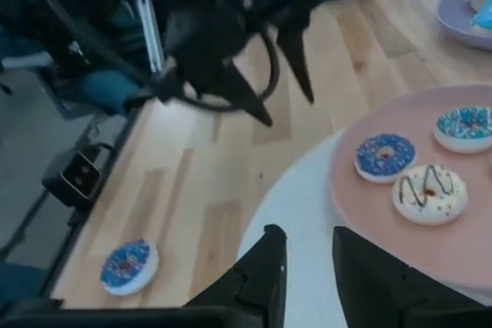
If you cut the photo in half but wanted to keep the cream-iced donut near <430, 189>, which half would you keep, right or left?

Right

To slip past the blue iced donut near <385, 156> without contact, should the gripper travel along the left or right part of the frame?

Left

